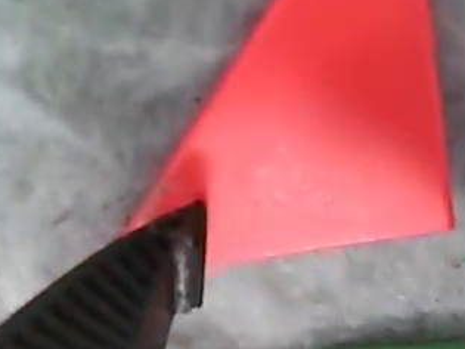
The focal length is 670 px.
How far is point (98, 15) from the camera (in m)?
0.11
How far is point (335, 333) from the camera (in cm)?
13.8
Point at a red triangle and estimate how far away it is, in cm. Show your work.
Pixel: (313, 148)
Edge pixels: (261, 22), (443, 140)
Span in pixels = sqrt((443 - 261)^2 + (140 - 22)^2) = 217 px
Physical span: about 3.5 cm
Distance from the camera = focal length * physical span / span in pixels = 670 * 3.5 / 217 = 10.8 cm
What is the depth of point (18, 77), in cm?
11.8
